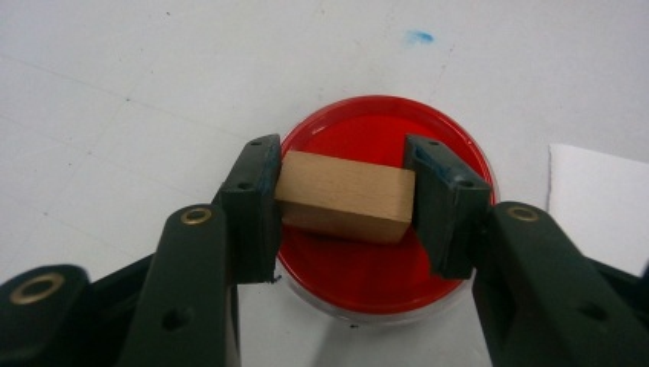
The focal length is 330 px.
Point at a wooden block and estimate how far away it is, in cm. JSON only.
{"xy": [343, 198], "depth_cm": 8.3}
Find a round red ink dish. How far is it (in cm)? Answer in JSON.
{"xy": [368, 282], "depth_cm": 10.1}
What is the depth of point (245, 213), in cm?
6.9
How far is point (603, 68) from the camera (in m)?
0.132
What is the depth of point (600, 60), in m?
0.134
